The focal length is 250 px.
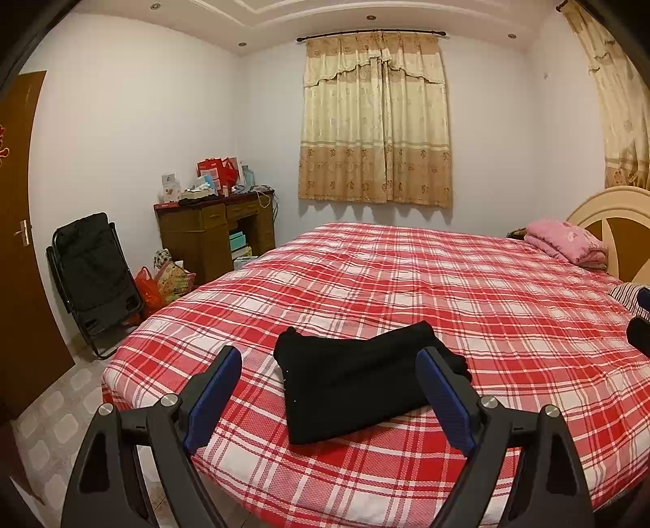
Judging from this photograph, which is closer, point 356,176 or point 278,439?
point 278,439

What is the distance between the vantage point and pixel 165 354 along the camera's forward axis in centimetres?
32.7

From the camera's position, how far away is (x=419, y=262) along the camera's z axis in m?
0.811

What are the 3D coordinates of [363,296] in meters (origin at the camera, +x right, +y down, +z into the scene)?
(0.083, 0.037, 0.569)

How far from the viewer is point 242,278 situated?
0.621 m

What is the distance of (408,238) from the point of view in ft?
3.686

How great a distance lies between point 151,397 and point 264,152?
2.565m

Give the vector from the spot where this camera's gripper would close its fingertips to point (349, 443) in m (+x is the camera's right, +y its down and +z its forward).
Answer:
(0.025, 0.152, 0.111)

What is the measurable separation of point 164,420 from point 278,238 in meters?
2.602

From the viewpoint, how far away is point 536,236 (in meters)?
1.098

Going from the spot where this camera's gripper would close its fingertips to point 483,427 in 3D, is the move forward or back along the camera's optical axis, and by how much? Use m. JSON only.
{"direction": "back", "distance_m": 0.070}

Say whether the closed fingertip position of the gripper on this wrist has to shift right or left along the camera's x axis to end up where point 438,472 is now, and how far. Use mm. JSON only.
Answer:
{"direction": "right", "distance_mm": 121}

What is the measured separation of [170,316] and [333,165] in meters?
2.060

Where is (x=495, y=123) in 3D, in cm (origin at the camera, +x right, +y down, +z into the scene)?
(152.7, -142.9, 154.2)

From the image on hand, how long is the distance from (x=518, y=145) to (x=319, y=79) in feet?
6.473

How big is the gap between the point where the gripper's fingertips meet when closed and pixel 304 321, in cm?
33.5

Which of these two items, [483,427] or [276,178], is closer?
[483,427]

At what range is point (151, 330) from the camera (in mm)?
388

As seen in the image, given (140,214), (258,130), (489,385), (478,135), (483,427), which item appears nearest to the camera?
(483,427)

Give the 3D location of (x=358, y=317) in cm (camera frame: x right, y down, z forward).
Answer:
(6.0, 7.3, 48.4)

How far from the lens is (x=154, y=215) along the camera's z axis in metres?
1.574

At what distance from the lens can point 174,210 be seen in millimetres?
1540

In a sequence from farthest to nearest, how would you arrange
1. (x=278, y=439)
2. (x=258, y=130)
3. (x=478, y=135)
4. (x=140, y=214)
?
(x=258, y=130) > (x=478, y=135) > (x=140, y=214) > (x=278, y=439)

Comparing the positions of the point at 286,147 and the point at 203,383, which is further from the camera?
the point at 286,147

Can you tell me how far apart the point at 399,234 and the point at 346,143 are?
1.302 metres

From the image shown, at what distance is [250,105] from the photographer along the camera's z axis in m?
2.132

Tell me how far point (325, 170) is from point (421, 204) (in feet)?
3.045
